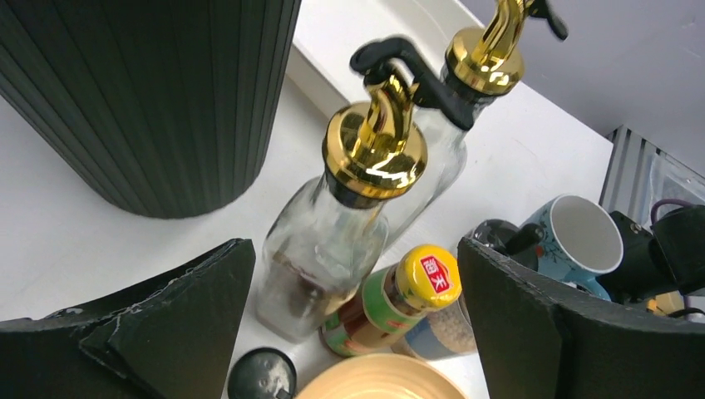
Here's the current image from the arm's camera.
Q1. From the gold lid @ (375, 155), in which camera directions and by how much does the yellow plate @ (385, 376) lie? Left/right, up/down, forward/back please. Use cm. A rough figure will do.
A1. right 2 cm, down 17 cm, forward 20 cm

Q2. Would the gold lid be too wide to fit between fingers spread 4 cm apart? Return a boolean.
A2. false

